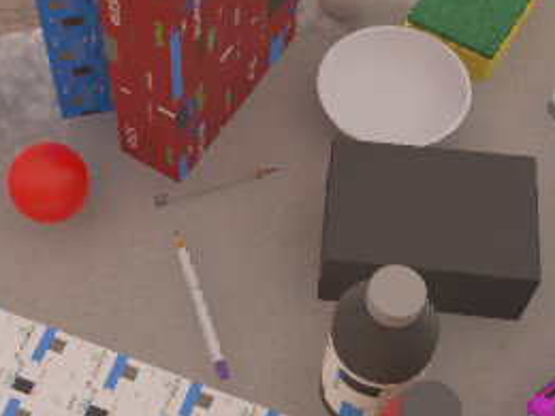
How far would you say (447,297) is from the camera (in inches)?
27.00

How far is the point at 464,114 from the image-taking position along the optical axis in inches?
29.73

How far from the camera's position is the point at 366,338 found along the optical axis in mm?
568

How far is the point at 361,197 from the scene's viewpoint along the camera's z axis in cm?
67.9

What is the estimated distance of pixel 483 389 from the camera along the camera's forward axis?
68.1 centimetres
